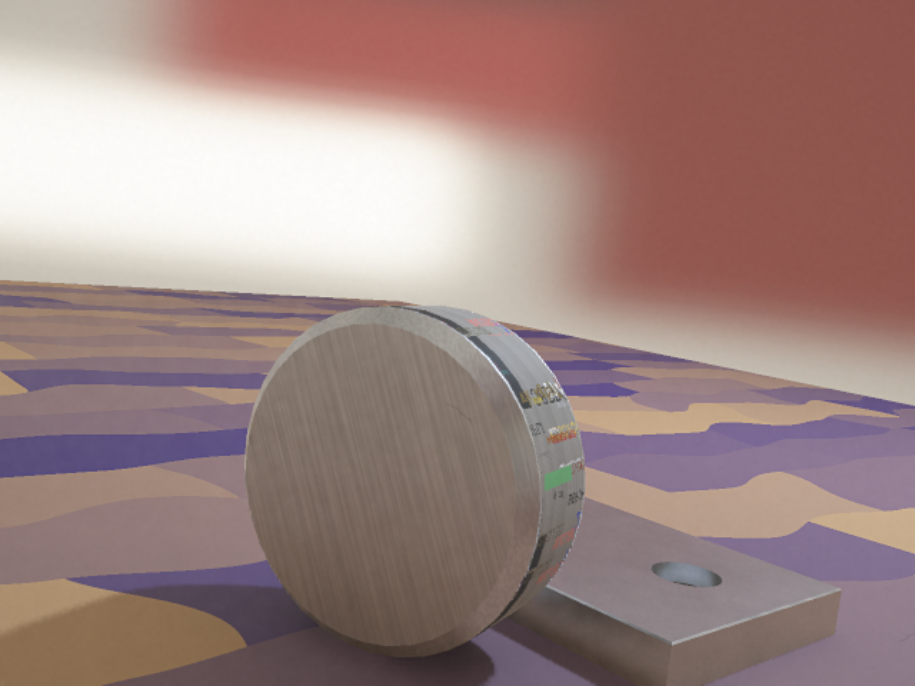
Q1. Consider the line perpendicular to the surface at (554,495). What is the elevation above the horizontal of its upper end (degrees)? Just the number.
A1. 9

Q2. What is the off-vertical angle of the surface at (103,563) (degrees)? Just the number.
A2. 90

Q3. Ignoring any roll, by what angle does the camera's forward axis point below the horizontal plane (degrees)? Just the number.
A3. 6

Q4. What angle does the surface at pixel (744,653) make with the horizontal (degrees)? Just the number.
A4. 90

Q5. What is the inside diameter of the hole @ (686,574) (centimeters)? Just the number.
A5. 2.0

